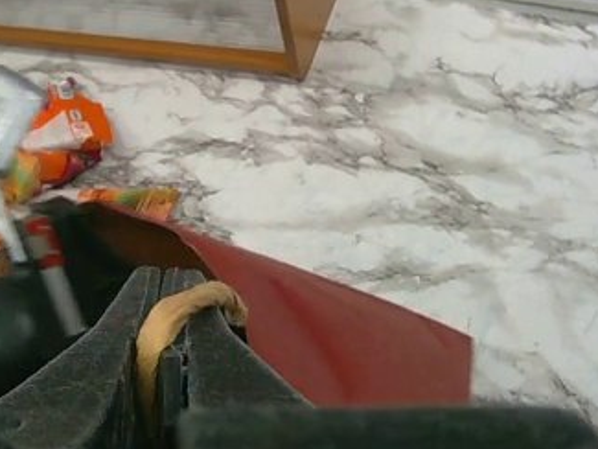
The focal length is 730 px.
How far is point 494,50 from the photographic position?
2.267ft

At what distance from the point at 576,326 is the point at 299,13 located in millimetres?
341

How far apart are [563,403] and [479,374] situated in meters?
0.055

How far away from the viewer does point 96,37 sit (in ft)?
2.447

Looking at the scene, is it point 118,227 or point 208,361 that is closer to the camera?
point 208,361

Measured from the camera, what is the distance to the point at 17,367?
0.883 feet

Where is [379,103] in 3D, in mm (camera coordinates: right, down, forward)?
(72, -110, 672)

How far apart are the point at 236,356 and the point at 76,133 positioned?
58.9 centimetres

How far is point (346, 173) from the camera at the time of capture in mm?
636

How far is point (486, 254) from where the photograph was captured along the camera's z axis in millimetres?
579

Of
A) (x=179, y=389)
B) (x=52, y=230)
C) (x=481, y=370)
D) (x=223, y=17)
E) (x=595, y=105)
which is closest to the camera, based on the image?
(x=179, y=389)

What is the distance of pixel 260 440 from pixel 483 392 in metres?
0.517

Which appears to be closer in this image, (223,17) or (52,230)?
(52,230)

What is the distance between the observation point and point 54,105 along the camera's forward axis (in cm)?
67.4

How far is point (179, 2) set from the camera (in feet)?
2.580

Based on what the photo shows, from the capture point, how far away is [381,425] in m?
0.035

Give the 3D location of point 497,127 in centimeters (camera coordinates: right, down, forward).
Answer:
(16.7, -8.3, 64.2)
